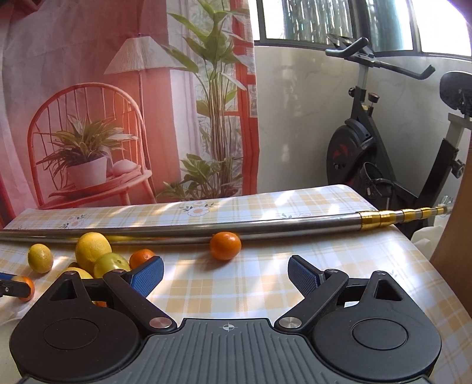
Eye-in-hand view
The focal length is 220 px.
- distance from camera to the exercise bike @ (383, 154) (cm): 72.5
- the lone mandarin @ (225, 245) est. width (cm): 4.0
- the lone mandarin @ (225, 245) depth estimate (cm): 26.5
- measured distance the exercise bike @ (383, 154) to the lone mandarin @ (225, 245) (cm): 84.4
